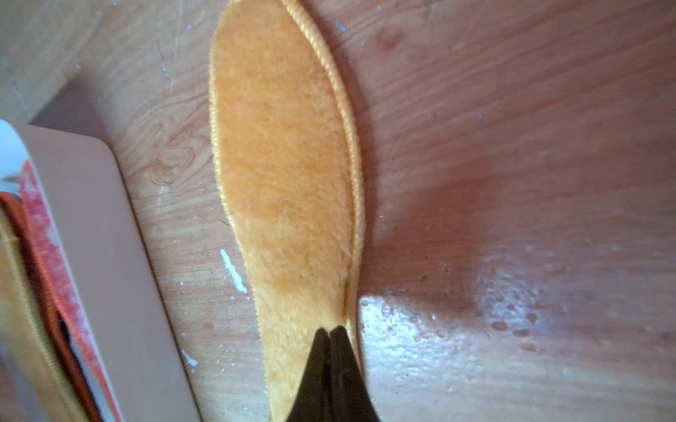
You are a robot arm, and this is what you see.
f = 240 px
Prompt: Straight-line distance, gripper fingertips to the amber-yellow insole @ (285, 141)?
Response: approximately 81mm

